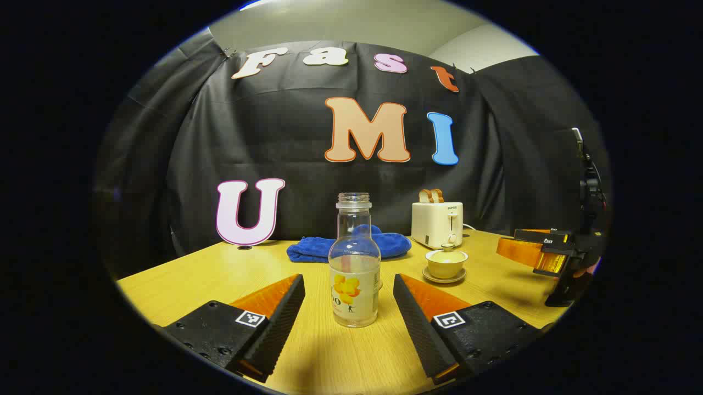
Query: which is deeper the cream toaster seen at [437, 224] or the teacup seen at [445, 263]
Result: The cream toaster lies farther out.
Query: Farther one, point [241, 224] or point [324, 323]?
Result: It's point [241, 224].
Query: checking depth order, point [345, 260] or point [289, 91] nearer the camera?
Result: Point [345, 260], it seems.
